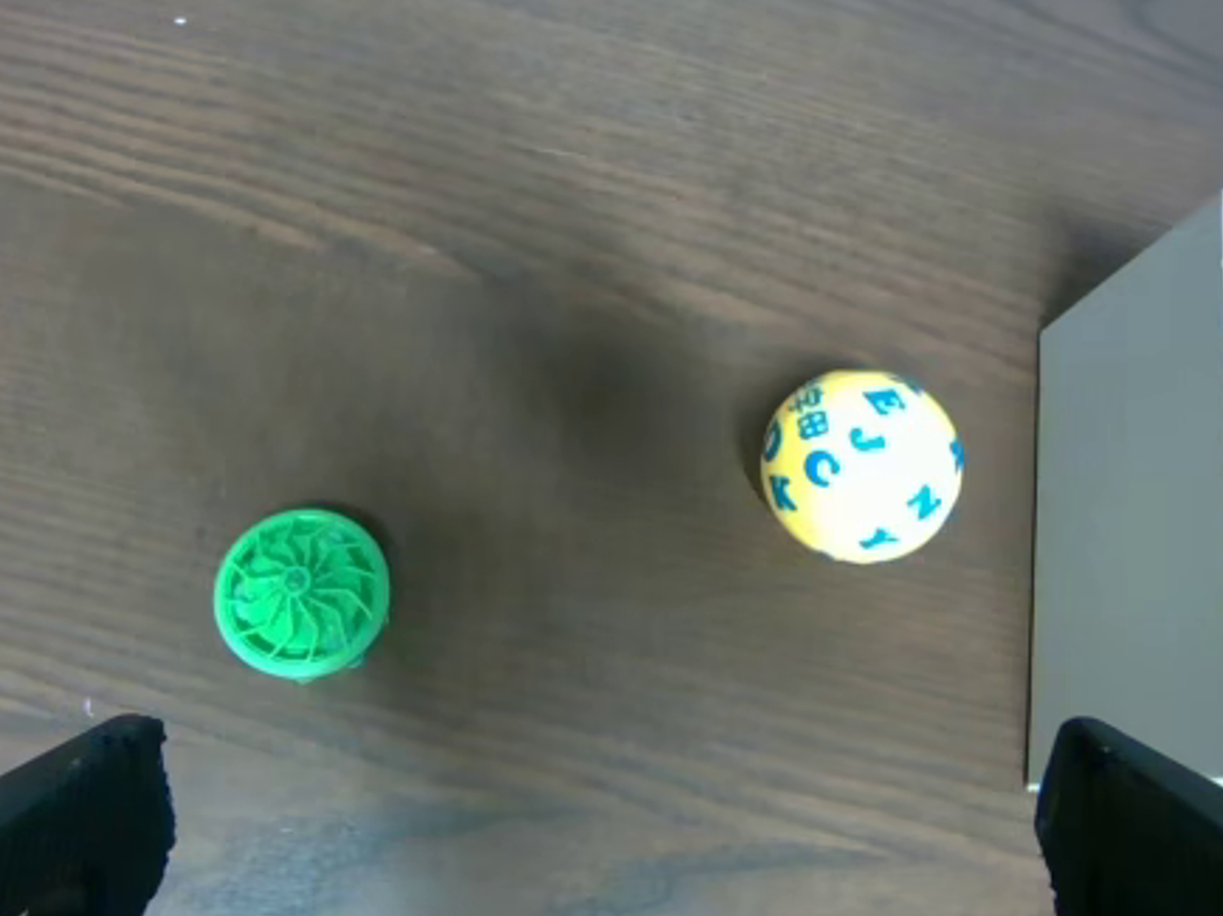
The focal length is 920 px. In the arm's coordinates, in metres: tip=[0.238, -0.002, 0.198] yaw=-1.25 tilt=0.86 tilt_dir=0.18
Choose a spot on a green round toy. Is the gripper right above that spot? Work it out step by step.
Green round toy: pixel (300, 598)
Where the gripper would land: (479, 804)
Gap right in the picture ~ -0.058 m
Gap up in the picture ~ 0.056 m
Picture right, in the arm's axes = (cos(yaw), sin(yaw)) = (cos(-1.25), sin(-1.25)) = (0.315, -0.949)
Picture up, in the arm's axes = (-sin(yaw), cos(yaw)) = (0.949, 0.315)
Move = gap right * picture right + gap up * picture up = -0.058 * (0.315, -0.949) + 0.056 * (0.949, 0.315) = (0.035, 0.073) m
Target = tip + move = (0.238, -0.002) + (0.035, 0.073) = (0.273, 0.071) m
Distance to move = sqrt(0.035**2 + 0.073**2) = 0.081 m
Lined up (within 0.02 m)? 0.081 >= 0.02, so no
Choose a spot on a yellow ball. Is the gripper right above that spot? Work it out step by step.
Yellow ball: pixel (858, 443)
Where the gripper would land: (479, 804)
Gap right in the picture ~ 0.107 m
Gap up in the picture ~ 0.104 m
Picture right, in the arm's axes = (cos(yaw), sin(yaw)) = (cos(-1.25), sin(-1.25)) = (0.315, -0.949)
Picture up, in the arm's axes = (-sin(yaw), cos(yaw)) = (0.949, 0.315)
Move = gap right * picture right + gap up * picture up = 0.107 * (0.315, -0.949) + 0.104 * (0.949, 0.315) = (0.132, -0.069) m
Target = tip + move = (0.238, -0.002) + (0.132, -0.069) = (0.370, -0.071) m
Distance to move = sqrt(0.132**2 + (-0.069)**2) = 0.149 m
Lined up (within 0.02 m)? 0.149 >= 0.02, so no
